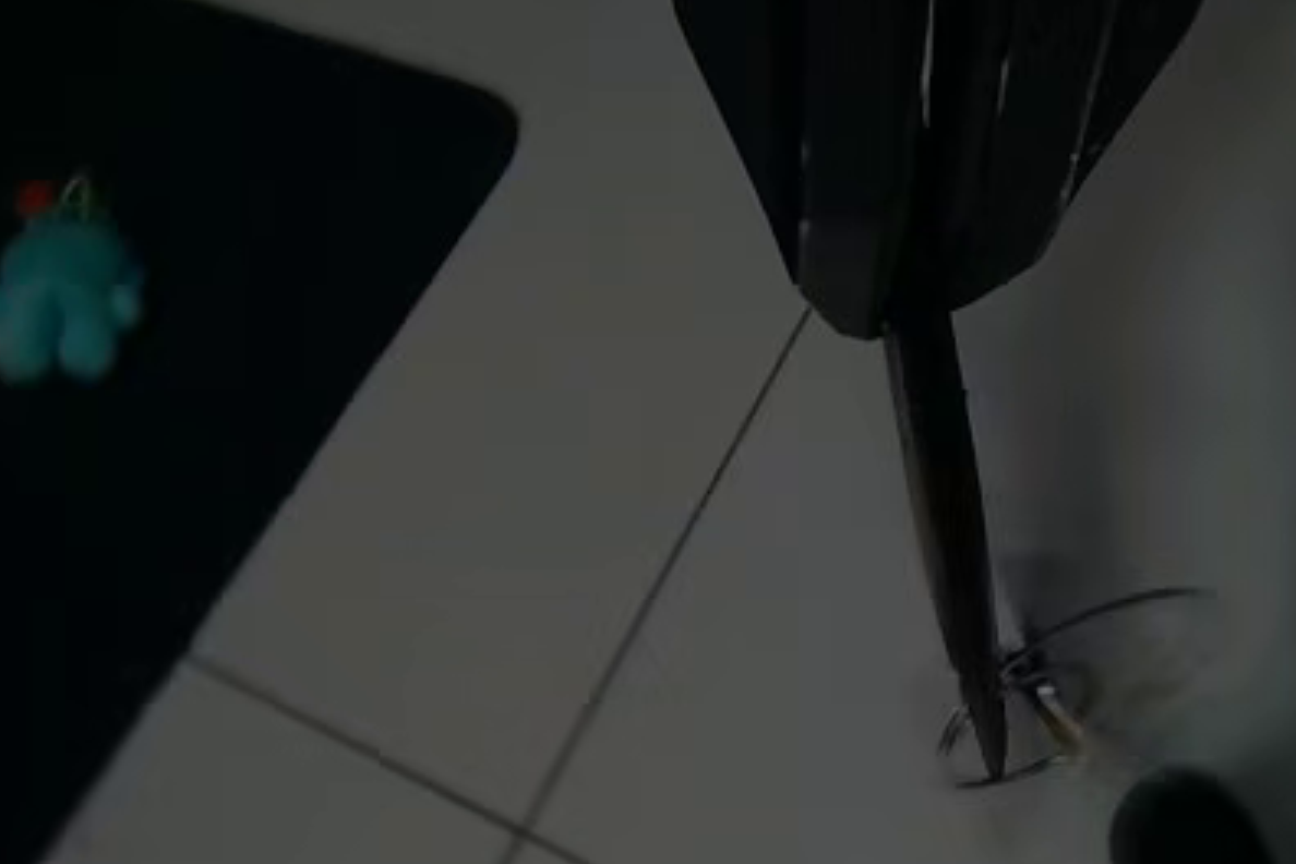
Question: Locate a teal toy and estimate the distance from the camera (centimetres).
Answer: <57, 296>, 77.7 cm

